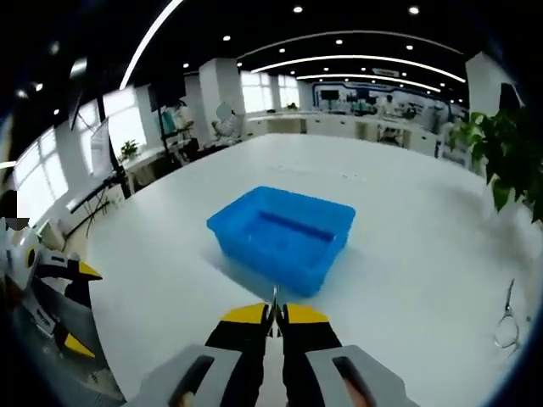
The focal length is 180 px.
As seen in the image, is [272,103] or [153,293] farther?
[272,103]

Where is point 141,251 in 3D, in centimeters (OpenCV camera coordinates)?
(-25.3, 6.4, 27.3)

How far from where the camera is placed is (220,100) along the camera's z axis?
327.2 cm

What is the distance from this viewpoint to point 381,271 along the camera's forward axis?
189 mm

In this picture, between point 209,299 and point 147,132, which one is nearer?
point 209,299

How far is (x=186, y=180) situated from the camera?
0.555 m

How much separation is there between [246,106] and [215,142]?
352.0 centimetres

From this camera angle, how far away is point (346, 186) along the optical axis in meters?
0.376

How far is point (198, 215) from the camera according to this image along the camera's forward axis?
0.349 meters

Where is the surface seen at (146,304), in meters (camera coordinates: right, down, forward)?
(-0.173, 0.118, 0.179)

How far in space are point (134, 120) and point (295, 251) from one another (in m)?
4.614

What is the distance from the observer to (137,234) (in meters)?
0.322

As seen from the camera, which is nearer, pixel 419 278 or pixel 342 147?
pixel 419 278

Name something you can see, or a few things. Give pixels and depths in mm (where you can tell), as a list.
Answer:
- container [284, 233]: 271 mm
- tweezers [273, 297]

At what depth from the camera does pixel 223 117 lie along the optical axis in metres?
2.042

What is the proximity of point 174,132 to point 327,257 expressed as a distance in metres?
1.899

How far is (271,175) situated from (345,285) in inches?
13.93

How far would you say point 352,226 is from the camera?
0.873 ft
